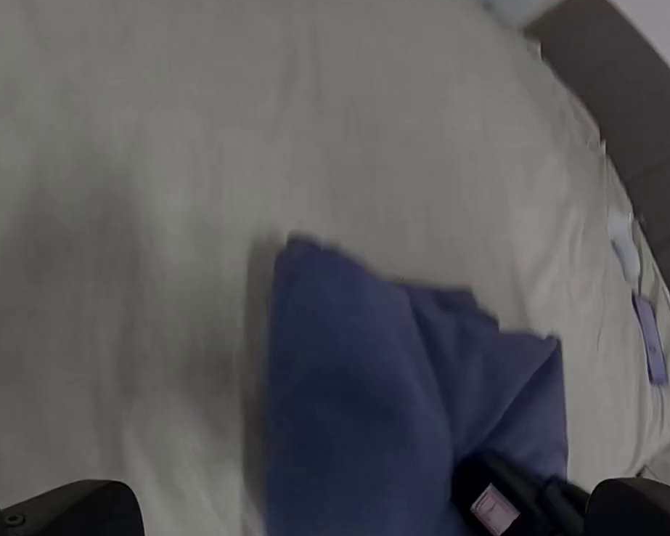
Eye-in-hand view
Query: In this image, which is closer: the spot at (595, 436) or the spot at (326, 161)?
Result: the spot at (326, 161)
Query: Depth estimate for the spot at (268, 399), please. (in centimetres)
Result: 16.2 centimeters
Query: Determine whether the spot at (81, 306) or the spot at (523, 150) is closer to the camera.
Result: the spot at (81, 306)
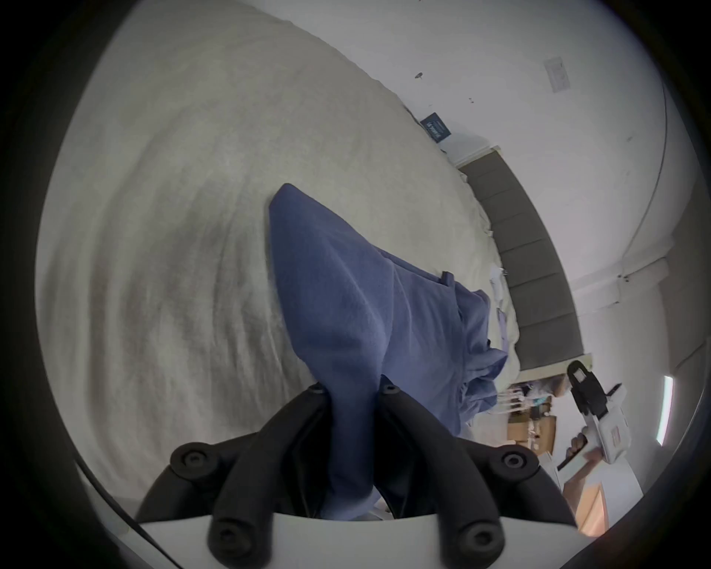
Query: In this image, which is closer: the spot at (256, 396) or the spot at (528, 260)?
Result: the spot at (256, 396)
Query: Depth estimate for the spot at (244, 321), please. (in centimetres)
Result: 9.7 centimeters
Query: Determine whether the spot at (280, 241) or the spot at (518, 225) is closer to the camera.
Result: the spot at (280, 241)
